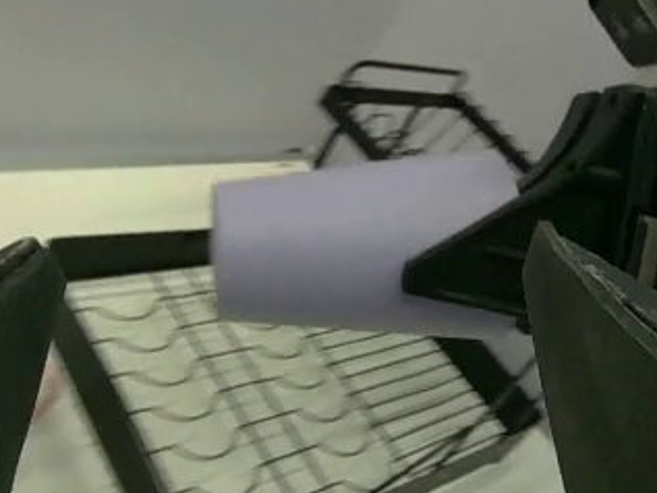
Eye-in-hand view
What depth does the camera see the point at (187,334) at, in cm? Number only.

71.5

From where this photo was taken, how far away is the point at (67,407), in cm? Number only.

62.3

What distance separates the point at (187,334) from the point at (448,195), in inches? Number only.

16.7

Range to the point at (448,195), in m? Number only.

0.338

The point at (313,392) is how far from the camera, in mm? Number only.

740

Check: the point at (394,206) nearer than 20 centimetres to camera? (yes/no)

no

